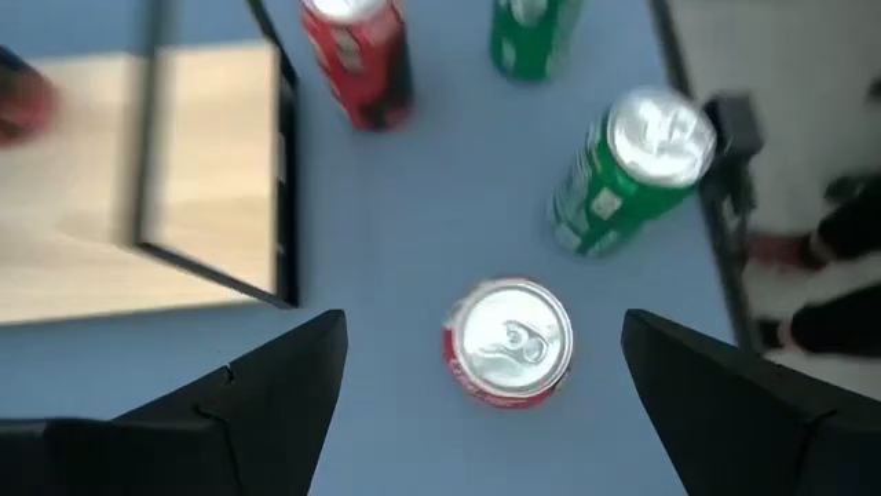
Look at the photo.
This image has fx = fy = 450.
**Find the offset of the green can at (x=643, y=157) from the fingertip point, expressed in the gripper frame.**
9.1 cm right; 2.3 cm up; 13.4 cm forward

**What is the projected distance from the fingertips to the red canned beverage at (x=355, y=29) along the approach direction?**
~18.9 cm

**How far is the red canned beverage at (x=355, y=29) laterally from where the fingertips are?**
6.2 cm left

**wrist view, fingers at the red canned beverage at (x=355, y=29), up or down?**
Up

